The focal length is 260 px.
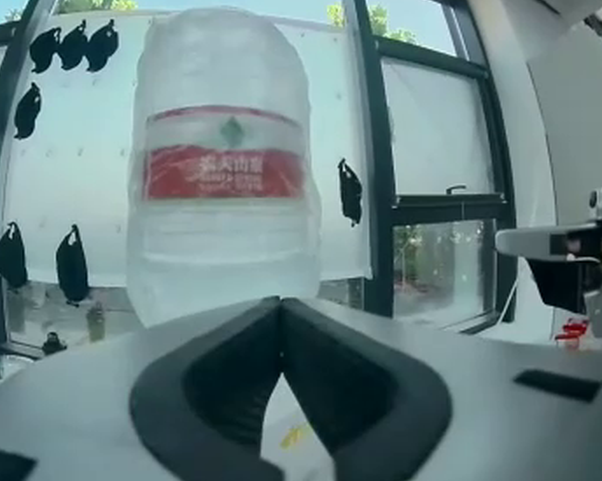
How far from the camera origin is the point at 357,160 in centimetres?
114.4

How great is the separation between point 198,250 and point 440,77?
1579 mm

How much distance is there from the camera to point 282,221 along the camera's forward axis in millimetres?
294

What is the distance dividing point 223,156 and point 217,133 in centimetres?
2.5

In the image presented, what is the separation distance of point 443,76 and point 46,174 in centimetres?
206.6

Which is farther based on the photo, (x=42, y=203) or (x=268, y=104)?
(x=42, y=203)

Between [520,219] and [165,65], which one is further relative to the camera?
[520,219]

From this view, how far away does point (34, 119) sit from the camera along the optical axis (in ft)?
2.48

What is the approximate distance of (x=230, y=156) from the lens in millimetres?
251

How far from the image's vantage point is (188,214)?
0.24 m

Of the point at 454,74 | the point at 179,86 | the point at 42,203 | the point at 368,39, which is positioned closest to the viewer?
the point at 179,86

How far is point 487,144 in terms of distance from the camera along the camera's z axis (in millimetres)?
1325

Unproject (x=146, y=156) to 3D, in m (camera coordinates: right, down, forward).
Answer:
(-0.174, -0.088, 0.256)

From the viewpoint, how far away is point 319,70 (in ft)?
3.50

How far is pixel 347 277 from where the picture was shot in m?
1.18

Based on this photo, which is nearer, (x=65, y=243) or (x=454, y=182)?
(x=65, y=243)

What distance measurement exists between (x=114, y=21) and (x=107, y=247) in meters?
1.07

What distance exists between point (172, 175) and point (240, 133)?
8.4 centimetres

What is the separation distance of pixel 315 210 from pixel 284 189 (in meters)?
0.07

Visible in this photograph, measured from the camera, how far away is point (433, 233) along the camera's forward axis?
1.32m

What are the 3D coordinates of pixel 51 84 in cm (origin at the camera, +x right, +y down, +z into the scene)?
(-114.0, -64.0, 75.6)

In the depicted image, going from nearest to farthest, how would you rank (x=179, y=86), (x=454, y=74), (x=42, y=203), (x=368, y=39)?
(x=179, y=86), (x=42, y=203), (x=368, y=39), (x=454, y=74)

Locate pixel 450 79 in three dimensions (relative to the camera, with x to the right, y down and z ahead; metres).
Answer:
(0.886, -0.865, 1.226)
